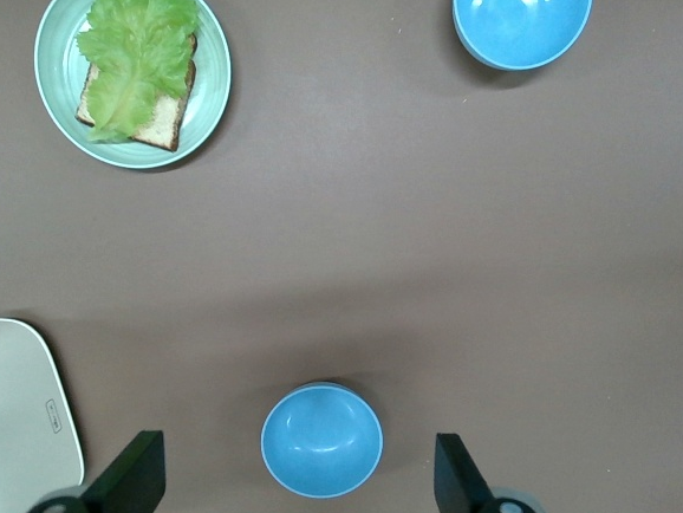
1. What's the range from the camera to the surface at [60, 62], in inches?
18.6
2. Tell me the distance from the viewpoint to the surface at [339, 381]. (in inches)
21.3
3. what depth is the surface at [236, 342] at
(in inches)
20.8
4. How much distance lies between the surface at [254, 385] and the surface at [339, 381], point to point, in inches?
4.0
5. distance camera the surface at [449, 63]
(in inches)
19.4
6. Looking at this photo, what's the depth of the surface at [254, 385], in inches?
21.2
